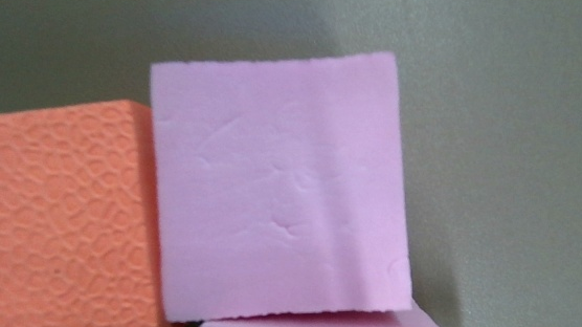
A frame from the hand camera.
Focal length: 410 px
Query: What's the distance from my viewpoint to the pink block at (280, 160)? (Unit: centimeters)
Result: 10 centimeters
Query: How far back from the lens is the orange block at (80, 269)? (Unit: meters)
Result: 0.10 meters
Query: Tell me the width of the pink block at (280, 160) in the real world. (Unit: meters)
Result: 0.06 meters
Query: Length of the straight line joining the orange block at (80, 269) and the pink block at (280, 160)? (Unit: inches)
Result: 2 inches
